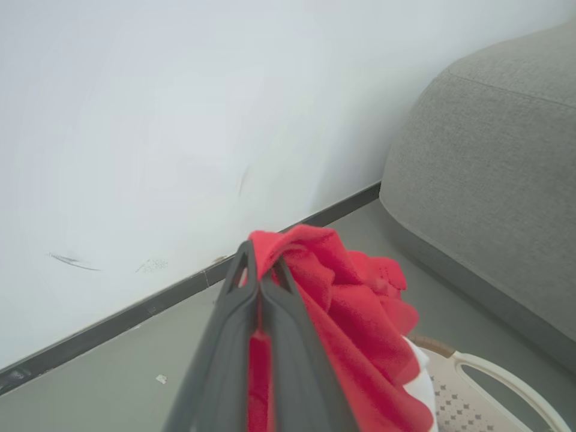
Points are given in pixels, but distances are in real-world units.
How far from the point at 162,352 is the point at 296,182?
0.332 metres

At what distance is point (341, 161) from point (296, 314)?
0.482 meters

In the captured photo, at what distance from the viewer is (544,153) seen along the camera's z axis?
29.3 centimetres

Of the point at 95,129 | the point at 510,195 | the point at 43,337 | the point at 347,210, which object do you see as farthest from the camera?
the point at 347,210

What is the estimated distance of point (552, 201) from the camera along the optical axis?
0.297 metres

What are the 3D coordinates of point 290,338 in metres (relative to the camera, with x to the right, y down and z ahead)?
(0.000, 0.028, 0.066)

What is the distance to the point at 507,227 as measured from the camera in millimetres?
340

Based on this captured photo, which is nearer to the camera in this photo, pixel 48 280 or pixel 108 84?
pixel 108 84

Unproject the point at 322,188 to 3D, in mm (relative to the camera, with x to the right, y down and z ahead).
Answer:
(63, -49, 543)

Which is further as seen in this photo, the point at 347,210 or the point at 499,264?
the point at 347,210

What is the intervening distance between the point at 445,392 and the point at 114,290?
41.8cm

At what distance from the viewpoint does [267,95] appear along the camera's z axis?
36.8 cm

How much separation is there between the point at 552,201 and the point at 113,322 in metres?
0.564

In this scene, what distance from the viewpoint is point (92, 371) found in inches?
15.26

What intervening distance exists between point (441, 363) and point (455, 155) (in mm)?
232

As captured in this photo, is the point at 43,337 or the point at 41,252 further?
the point at 43,337

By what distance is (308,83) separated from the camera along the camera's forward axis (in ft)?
1.293

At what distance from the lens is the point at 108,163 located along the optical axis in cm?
29.7

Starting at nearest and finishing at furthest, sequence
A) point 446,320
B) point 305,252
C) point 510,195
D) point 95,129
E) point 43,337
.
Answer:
point 305,252, point 95,129, point 510,195, point 43,337, point 446,320

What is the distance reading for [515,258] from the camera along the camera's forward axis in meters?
0.346

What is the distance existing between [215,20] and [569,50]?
0.387 meters

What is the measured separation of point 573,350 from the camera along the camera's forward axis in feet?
1.163

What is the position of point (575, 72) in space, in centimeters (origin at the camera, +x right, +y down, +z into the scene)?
(28.4, -14.2, 29.0)
